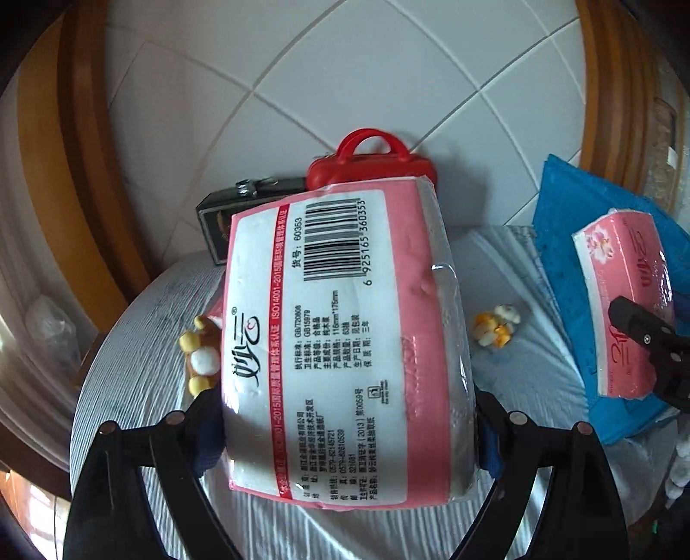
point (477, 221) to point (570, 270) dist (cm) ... 42.6
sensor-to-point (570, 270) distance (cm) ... 35.7
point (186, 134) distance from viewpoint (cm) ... 49.5
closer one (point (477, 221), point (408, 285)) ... point (408, 285)
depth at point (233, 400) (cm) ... 8.2
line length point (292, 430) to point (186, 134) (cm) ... 71.8
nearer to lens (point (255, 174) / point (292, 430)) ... point (292, 430)
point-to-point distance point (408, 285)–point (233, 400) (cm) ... 7.1
